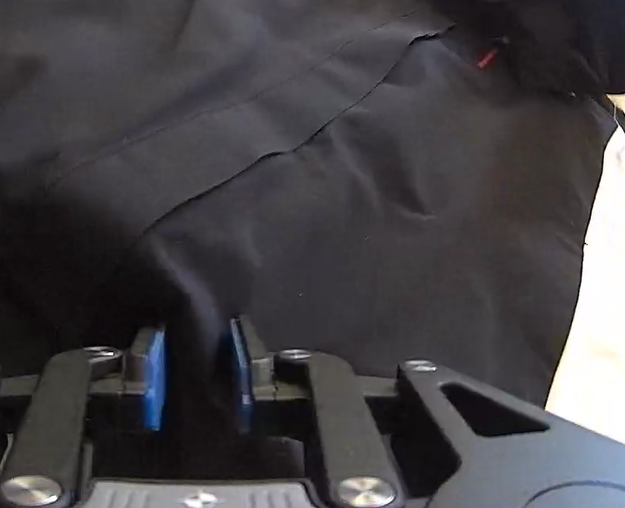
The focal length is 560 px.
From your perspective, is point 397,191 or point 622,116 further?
point 622,116

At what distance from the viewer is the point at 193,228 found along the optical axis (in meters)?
0.188

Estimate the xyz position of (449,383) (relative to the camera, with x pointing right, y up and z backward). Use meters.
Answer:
(0.023, -0.021, -0.091)

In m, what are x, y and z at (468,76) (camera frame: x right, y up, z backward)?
(0.117, 0.124, -0.390)

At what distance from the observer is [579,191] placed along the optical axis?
0.362 metres

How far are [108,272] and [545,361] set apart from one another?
0.200 m

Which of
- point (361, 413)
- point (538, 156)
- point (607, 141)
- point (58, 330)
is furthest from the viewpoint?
point (607, 141)

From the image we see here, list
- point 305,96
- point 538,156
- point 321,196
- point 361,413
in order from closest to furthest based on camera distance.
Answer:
point 361,413
point 321,196
point 305,96
point 538,156

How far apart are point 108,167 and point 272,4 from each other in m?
0.178

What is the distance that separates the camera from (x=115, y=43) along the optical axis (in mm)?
232

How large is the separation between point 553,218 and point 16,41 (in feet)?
1.001

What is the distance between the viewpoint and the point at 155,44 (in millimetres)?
243

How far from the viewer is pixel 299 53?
293 millimetres

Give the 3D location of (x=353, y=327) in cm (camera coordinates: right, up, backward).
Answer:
(1.5, -2.7, -20.7)

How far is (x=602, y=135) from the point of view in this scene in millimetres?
441

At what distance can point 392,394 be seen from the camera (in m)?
0.093

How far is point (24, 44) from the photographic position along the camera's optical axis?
20.7 centimetres

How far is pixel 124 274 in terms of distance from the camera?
0.566 ft

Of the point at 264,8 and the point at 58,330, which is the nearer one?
the point at 58,330

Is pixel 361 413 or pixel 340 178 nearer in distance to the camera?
pixel 361 413

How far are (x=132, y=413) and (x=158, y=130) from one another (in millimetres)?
144

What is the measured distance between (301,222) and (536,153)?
0.223 metres

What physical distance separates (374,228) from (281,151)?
0.050 metres
